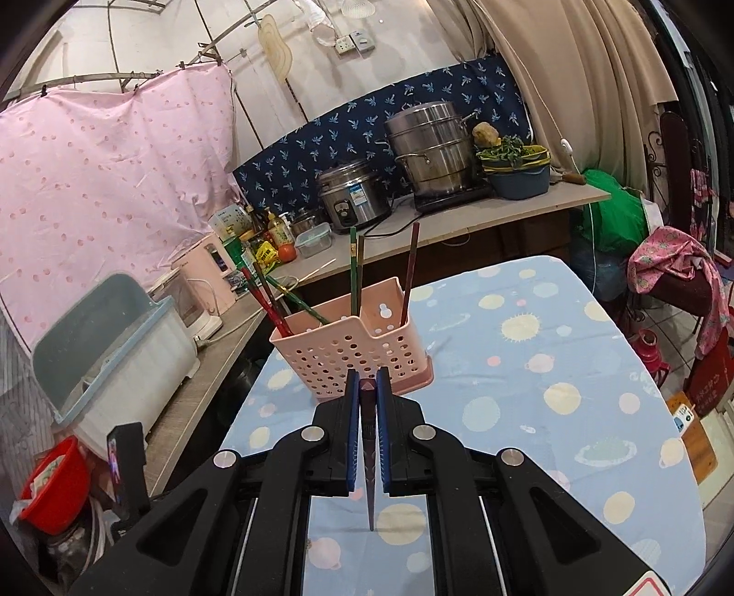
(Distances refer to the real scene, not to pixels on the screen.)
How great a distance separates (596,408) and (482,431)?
0.141 m

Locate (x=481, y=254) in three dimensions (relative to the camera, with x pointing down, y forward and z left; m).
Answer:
(-0.175, 0.864, -0.365)

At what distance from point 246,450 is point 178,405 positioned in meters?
0.220

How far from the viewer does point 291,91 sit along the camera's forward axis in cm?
107.7

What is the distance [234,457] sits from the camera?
0.065 m

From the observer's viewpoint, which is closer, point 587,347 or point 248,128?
point 587,347

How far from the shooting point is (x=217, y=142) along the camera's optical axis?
107.5 centimetres

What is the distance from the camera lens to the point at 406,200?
4.021 feet

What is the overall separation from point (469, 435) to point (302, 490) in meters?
0.286

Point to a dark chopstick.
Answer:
[368,459]

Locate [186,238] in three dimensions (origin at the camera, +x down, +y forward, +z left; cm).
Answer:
(-27.8, 93.3, 72.5)

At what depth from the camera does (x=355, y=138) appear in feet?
3.653

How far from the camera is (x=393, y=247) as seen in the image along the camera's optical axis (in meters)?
0.786

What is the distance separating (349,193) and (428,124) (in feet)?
1.279

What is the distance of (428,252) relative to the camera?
2.821ft

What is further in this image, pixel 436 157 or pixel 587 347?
pixel 436 157

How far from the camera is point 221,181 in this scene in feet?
3.763

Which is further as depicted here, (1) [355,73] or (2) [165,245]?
(1) [355,73]
